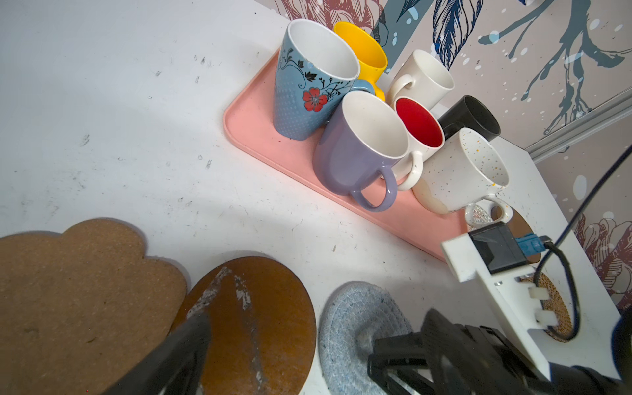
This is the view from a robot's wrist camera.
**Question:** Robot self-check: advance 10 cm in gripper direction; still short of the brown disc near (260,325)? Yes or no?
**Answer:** No.

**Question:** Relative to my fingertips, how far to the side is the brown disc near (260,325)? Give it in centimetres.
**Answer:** That's 4.2 cm to the left.

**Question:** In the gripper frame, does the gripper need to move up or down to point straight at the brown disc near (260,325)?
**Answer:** It's down.

